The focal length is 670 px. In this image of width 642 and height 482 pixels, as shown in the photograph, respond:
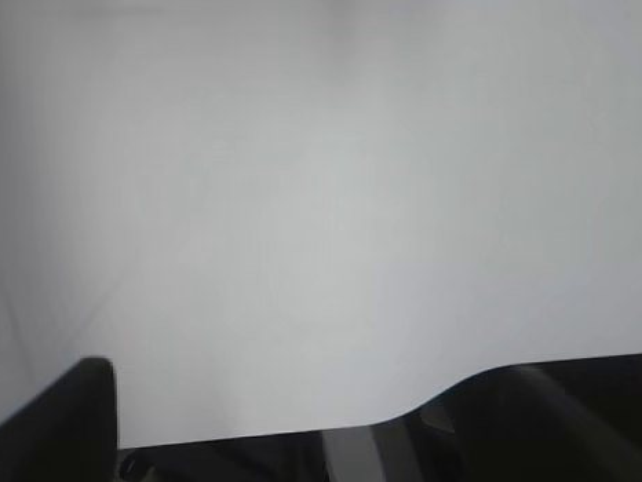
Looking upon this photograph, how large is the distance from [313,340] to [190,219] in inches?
2.45

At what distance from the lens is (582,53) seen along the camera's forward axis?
0.203 meters

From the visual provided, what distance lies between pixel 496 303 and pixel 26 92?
17.3 cm

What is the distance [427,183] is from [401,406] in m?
0.086

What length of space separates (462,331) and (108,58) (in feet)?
0.494

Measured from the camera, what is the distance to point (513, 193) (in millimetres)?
221

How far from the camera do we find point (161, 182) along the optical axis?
0.229 metres

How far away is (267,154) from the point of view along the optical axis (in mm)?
223

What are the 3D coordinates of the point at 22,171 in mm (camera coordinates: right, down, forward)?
(-103, -24, 231)

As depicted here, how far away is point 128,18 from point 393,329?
137 millimetres

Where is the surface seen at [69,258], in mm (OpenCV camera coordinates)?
(-90, 6, 242)

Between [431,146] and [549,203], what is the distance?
0.042 m

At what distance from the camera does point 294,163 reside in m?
0.223

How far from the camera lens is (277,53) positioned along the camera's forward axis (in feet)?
0.689

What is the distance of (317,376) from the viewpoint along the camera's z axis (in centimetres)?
25.2

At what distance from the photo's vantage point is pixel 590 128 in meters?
0.212

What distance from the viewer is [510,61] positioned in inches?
8.12

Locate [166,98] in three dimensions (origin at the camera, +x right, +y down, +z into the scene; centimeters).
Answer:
(-5.1, -4.6, 21.8)
